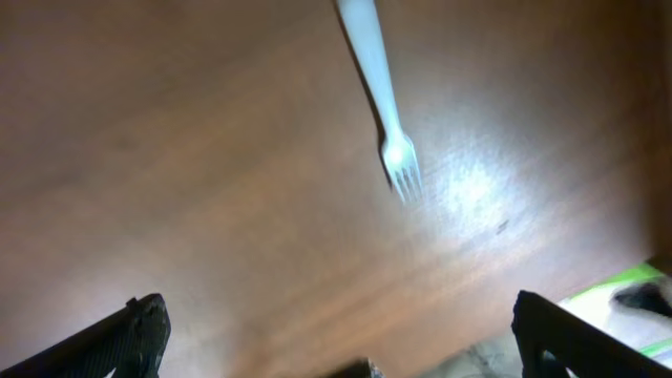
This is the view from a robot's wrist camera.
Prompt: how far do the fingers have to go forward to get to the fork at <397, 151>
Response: 7.0 inches along the approach axis.

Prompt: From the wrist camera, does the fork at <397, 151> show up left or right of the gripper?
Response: The answer is right.

